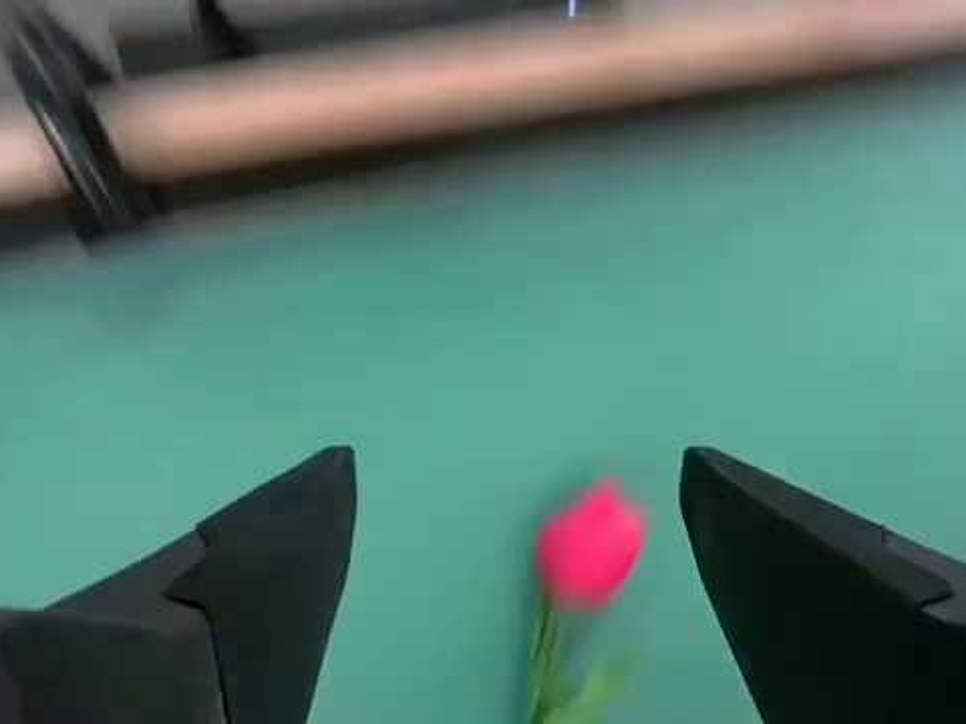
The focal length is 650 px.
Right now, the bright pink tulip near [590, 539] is 160 millimetres from the gripper tips.
